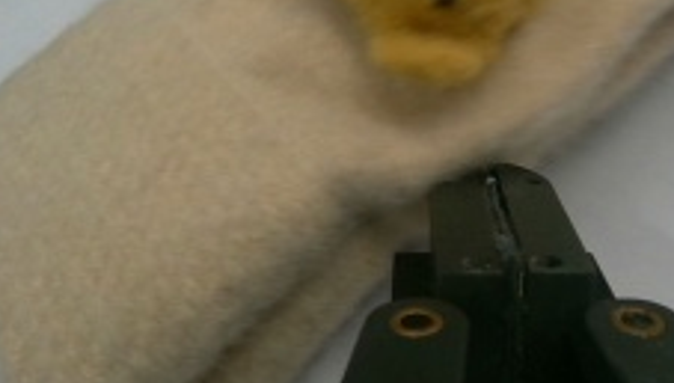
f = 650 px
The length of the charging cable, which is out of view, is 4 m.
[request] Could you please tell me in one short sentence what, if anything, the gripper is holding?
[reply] The gripper's jaws are closed together and don't appear to be holding anything.
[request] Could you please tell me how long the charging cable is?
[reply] 4 m
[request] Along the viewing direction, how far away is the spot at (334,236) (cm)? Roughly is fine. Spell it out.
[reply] ten centimetres
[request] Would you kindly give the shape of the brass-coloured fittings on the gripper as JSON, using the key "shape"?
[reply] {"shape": "round"}
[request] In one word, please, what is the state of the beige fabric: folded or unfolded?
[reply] Folded
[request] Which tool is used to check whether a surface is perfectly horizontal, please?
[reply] A spirit level
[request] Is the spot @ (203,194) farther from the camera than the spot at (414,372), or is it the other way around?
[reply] the spot @ (203,194)
